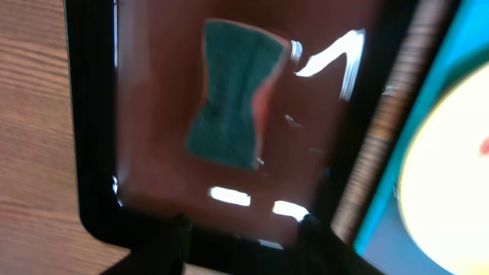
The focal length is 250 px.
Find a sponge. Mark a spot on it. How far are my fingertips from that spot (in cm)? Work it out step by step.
Where the fingertips would meet: at (243, 226), depth ≈ 9.5 cm
Sponge: at (243, 50), depth ≈ 15.1 cm
Forward = object depth - fingertip depth = 15.1 - 9.5 = 5.6 cm
Right of the fingertips ≈ -0.1 cm
Down from the fingertips ≈ -8.7 cm
Total distance = sqrt(forward^2 + right^2 + down^2) = sqrt(5.6^2 + (-0.1)^2 + (-8.7)^2) = 10.3 cm
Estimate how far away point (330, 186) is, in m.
0.200
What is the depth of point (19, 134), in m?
0.230
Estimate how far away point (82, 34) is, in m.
0.164
